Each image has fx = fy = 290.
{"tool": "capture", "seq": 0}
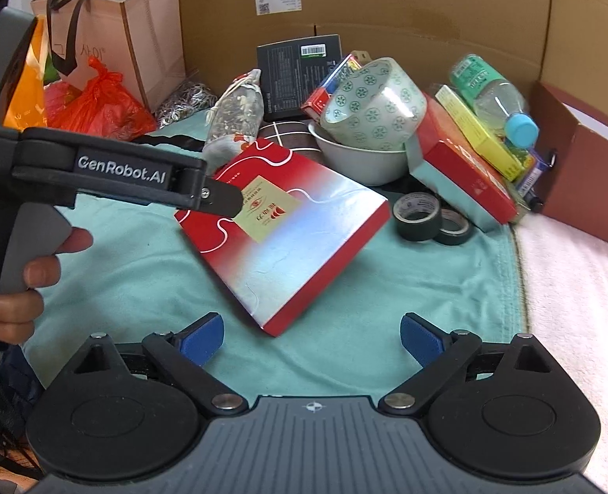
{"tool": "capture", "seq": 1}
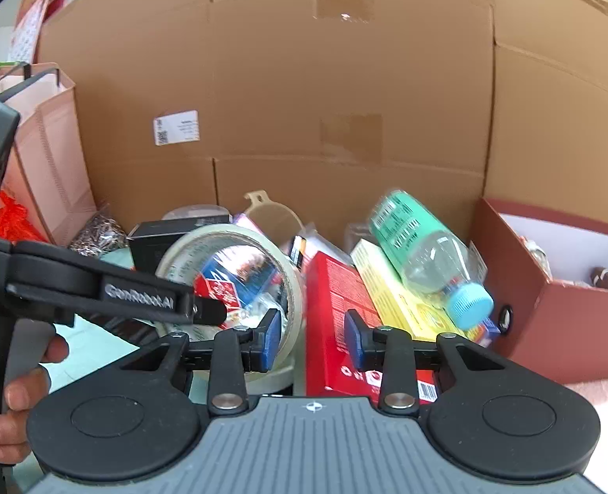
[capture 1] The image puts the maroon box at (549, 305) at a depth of 5.3in.
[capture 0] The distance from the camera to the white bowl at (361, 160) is 8.7in.
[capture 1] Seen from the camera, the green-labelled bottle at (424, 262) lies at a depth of 7.8in.
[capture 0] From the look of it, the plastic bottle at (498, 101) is 7.7in from the camera.
